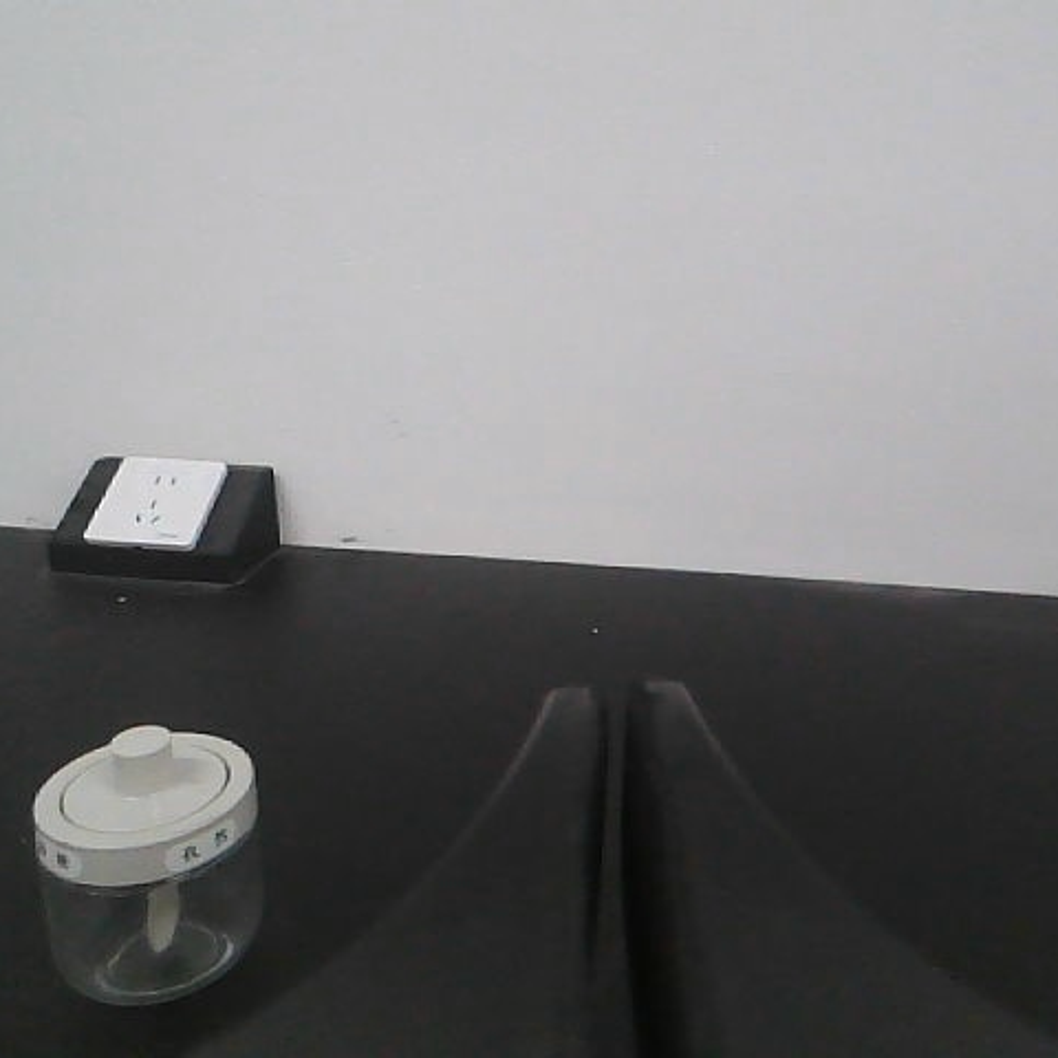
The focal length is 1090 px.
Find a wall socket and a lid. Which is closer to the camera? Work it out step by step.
Wall socket: pixel (157, 501), depth: about 85.3 cm
Lid: pixel (157, 803), depth: about 41.4 cm
Depths: 41.4 < 85.3
Closer: lid
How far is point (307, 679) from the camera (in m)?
0.68
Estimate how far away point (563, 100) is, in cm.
77.6
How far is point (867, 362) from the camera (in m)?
0.82
